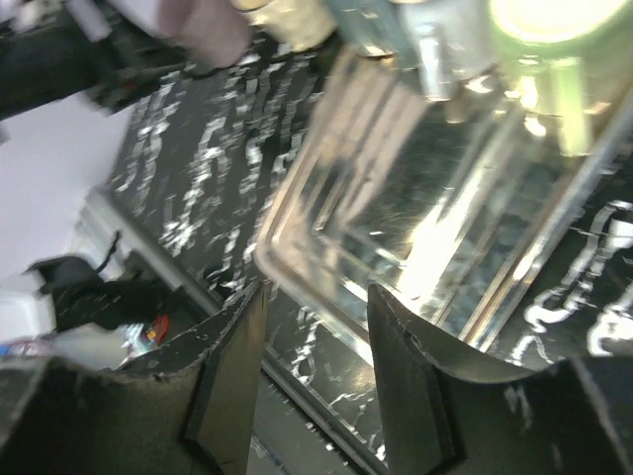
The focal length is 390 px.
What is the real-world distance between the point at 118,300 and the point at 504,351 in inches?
16.56

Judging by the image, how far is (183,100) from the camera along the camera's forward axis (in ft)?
1.865

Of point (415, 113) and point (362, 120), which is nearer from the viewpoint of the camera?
point (415, 113)

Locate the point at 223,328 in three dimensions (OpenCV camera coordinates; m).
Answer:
(-0.025, 0.022, 0.098)

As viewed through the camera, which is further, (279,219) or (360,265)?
(279,219)

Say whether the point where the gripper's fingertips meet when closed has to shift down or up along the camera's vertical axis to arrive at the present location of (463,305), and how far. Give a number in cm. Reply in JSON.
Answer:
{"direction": "down", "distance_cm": 3.1}

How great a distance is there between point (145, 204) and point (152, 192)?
0.024 metres

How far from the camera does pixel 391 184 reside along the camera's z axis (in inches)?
14.09

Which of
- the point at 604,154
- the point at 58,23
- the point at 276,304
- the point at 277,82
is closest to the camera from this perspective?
the point at 604,154

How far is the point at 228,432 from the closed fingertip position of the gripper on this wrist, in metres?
0.067

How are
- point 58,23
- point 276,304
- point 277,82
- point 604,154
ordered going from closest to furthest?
point 604,154
point 58,23
point 276,304
point 277,82

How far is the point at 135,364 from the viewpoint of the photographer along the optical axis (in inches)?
2.89

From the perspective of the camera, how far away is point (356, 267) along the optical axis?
36.9cm

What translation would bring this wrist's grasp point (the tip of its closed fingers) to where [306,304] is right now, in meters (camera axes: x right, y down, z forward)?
(-0.013, 0.044, 0.244)

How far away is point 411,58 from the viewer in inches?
12.82

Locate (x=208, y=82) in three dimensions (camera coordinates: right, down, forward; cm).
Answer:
(-15.7, -22.2, 53.8)

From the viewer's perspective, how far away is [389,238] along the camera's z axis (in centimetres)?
35.3

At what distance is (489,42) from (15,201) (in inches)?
28.63

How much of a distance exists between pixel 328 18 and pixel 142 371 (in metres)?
0.421

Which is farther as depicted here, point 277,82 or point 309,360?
point 277,82

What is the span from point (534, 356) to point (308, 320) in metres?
0.206

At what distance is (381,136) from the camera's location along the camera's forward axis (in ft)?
1.212

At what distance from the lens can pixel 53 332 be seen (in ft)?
1.385

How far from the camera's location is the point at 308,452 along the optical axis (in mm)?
377

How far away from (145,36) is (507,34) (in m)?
0.320

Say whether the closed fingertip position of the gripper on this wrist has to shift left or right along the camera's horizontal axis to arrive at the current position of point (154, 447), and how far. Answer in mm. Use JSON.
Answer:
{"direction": "left", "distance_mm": 23}

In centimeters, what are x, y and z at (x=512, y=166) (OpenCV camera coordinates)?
(15.0, -5.8, 29.9)
